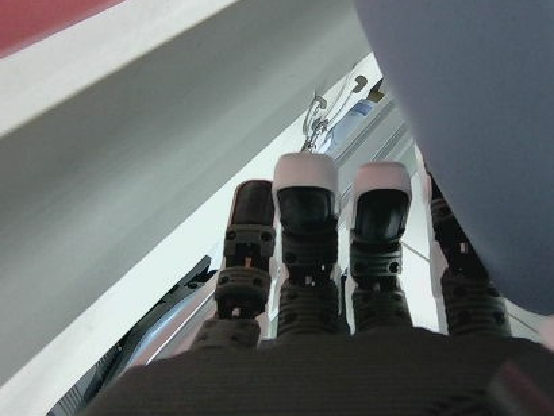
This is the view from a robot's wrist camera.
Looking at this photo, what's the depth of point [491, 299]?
21.0 centimeters

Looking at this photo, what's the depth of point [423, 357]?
12.3 centimeters

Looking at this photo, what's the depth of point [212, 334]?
19.2 centimeters

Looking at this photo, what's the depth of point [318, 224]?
21.9 centimeters

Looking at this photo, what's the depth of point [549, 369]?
9.9 centimeters

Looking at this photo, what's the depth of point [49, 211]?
58.4 centimeters

